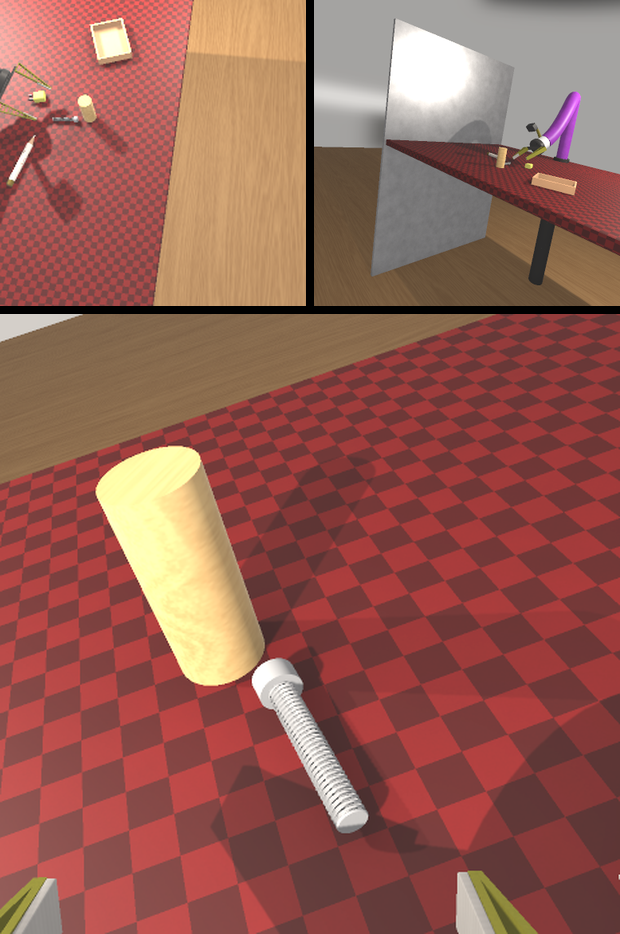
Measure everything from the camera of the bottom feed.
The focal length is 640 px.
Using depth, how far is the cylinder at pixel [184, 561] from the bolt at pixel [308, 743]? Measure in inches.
I get 2.7 in.
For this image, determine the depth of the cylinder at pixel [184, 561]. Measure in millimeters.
199 mm from the camera.
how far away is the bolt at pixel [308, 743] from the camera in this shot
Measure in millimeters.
Roughly 194 mm.
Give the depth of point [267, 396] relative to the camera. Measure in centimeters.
That's 42.0 cm.
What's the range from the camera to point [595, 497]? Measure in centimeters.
Estimated at 27.3 cm.
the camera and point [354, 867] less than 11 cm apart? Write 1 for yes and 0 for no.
0
